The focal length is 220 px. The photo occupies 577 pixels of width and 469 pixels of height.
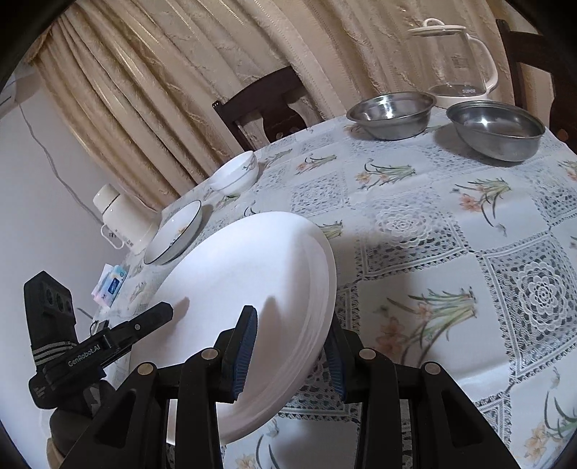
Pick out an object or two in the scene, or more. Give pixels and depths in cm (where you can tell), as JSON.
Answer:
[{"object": "glossy printed cloth", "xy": [433, 224], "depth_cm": 16.8}, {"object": "jug", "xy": [458, 61]}]

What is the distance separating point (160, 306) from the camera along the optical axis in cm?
17.6

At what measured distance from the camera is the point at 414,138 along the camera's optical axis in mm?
272

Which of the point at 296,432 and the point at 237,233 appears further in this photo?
the point at 237,233

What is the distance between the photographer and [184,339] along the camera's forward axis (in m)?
0.175

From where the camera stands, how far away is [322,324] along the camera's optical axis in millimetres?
94

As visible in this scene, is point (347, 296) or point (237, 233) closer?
point (347, 296)

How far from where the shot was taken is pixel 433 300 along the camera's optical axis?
13.1 cm

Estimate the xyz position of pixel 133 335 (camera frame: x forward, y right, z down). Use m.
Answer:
(0.141, -0.130, 0.067)

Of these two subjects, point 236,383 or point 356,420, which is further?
point 356,420

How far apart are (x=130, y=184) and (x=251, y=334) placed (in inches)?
52.16

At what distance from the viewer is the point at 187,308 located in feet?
0.649

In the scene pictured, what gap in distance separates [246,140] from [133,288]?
692mm

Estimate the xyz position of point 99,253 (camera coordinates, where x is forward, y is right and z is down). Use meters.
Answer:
(0.902, -1.064, -0.003)

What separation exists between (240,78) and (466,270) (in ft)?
2.920

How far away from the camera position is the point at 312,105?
68.8cm

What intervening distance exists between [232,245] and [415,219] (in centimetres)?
17.6

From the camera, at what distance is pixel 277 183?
0.379 m
